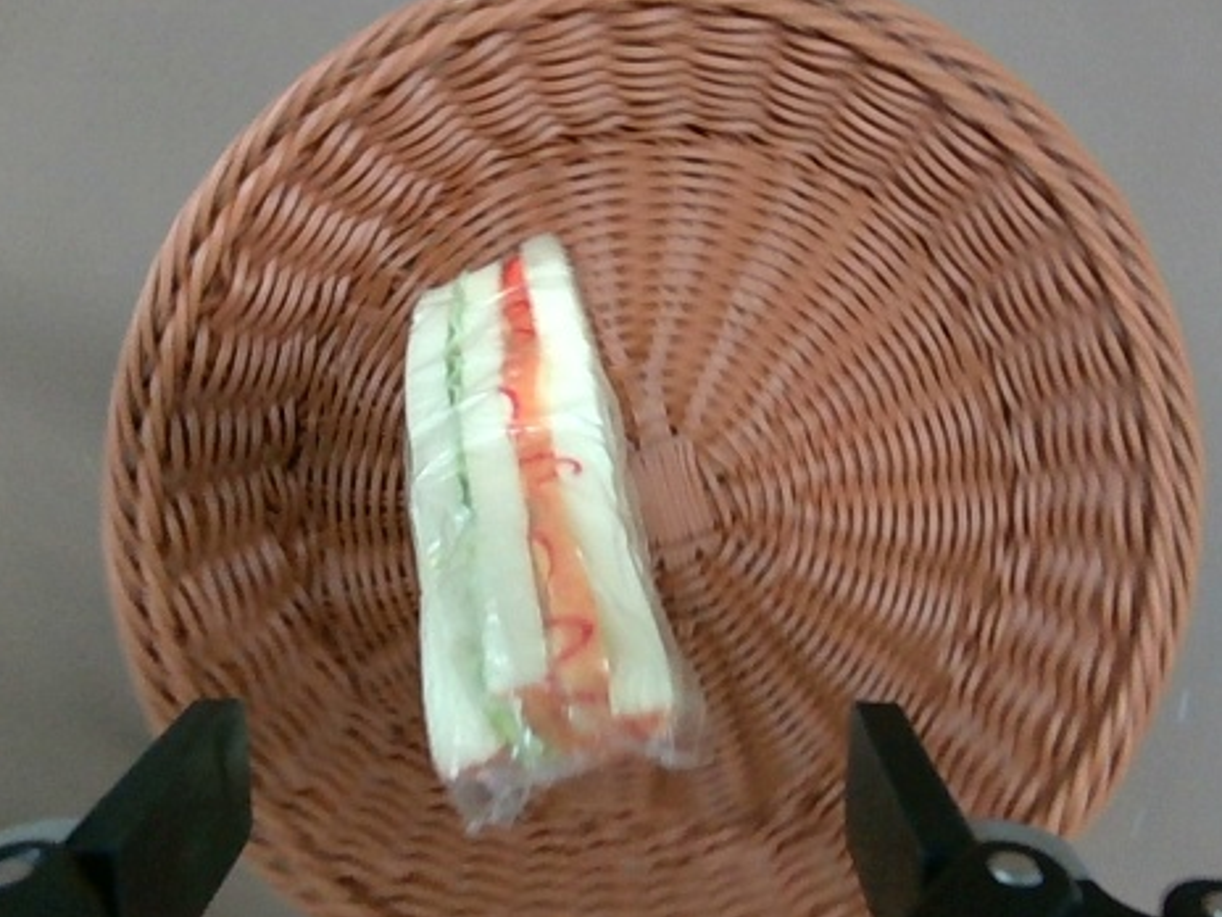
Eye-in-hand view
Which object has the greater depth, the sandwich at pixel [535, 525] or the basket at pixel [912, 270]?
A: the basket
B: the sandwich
A
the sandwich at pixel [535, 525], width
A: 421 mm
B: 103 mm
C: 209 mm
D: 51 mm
D
